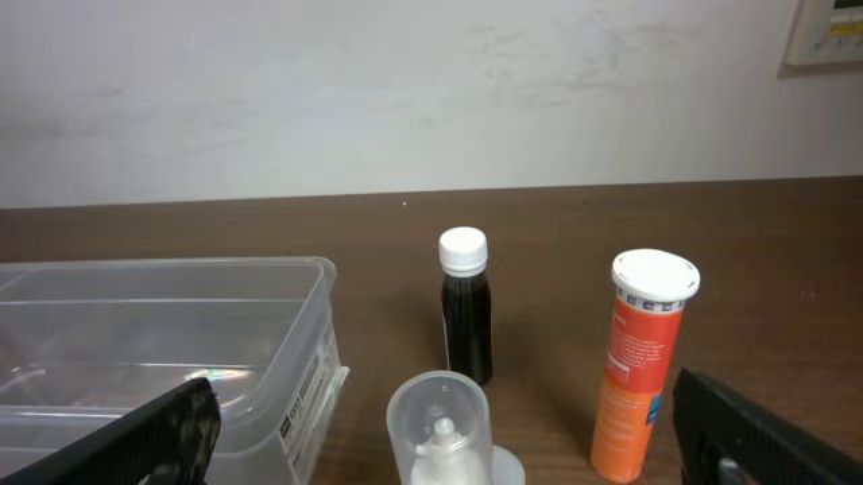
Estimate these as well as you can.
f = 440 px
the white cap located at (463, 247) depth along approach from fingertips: 17.0 cm
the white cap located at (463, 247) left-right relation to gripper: right
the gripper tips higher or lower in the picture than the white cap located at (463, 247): lower
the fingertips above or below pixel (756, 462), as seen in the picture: above
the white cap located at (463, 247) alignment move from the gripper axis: right: 2.1 cm, then down: 4.3 cm
